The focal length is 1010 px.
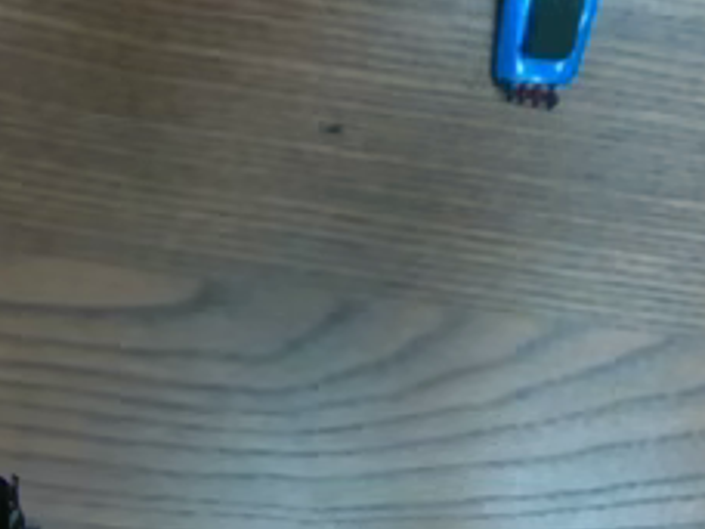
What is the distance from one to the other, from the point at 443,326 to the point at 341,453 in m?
0.050

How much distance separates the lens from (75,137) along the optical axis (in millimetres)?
281

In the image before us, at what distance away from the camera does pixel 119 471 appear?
1.030 feet

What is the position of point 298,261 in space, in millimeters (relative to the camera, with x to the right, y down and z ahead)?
(-14, -1, 287)

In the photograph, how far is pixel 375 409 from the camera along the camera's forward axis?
0.987 ft

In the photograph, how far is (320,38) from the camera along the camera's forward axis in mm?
266

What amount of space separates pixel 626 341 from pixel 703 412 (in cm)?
3.4

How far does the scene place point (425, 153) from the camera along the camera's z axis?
0.274m

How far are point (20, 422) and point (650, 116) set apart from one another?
199 mm

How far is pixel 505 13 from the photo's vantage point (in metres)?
0.250

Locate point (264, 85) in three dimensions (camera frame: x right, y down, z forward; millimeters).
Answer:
(-22, -48, 272)

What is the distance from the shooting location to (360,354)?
0.295 m

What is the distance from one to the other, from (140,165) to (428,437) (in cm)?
11.3

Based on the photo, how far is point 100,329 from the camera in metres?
0.299

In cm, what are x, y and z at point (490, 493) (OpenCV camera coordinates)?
(4.3, 6.9, 30.7)

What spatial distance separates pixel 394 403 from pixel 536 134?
0.090 m

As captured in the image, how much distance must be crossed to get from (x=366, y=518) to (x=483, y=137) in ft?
0.400

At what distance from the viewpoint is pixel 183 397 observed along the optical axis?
304 millimetres
